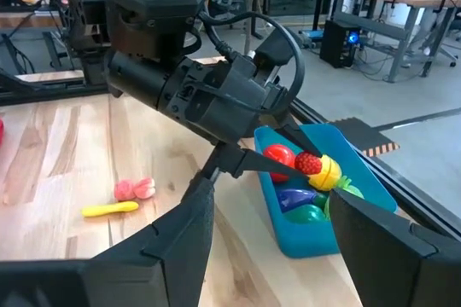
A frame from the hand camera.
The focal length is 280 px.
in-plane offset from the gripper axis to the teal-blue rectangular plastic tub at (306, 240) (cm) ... 4.5 to the right, 12.8 down
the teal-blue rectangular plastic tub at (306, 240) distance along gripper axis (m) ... 0.138
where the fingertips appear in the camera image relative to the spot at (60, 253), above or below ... above
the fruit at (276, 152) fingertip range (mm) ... 283
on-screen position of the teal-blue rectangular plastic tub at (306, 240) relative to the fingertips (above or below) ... below
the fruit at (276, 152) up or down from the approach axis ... down
